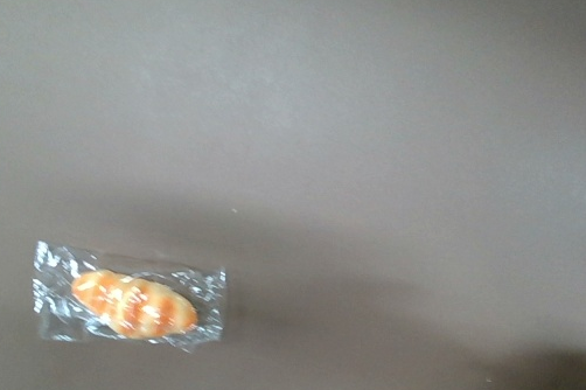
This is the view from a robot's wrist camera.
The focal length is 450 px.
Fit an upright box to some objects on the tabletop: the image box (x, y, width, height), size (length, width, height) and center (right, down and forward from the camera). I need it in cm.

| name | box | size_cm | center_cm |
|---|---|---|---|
| plastic wrapped bread | [33, 242, 193, 108] | [20.7, 10.2, 3.8] | [-17.4, 11.3, 44.7] |

